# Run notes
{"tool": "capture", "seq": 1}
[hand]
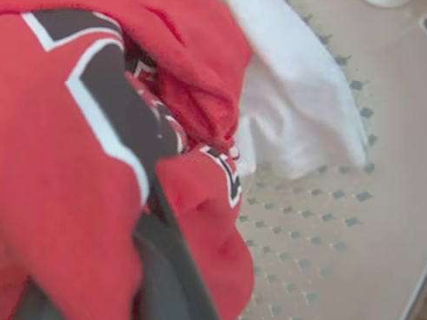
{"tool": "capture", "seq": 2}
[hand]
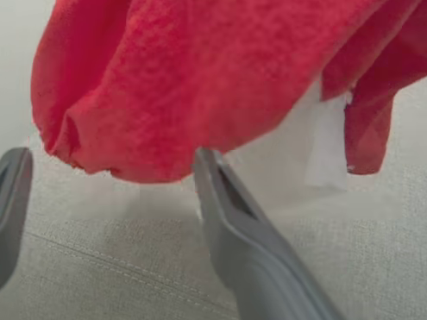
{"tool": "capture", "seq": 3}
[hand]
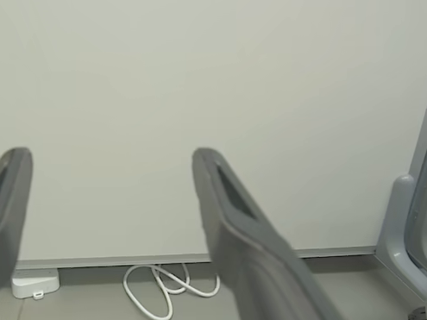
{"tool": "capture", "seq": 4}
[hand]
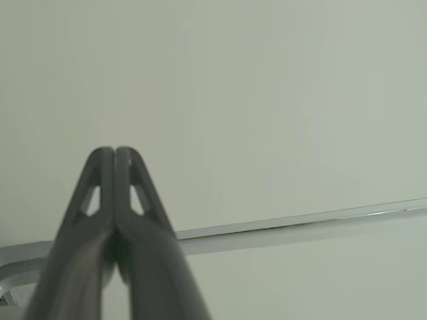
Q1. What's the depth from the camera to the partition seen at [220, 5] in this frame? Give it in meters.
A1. 0.669

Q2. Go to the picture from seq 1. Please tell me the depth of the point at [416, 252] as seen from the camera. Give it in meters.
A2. 0.162

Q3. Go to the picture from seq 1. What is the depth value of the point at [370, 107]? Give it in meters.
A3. 0.202

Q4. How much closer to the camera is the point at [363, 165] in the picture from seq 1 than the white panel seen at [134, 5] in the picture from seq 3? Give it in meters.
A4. 0.440

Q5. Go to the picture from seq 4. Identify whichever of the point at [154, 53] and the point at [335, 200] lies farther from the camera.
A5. point at [335, 200]

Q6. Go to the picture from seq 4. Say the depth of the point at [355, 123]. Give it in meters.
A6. 0.836

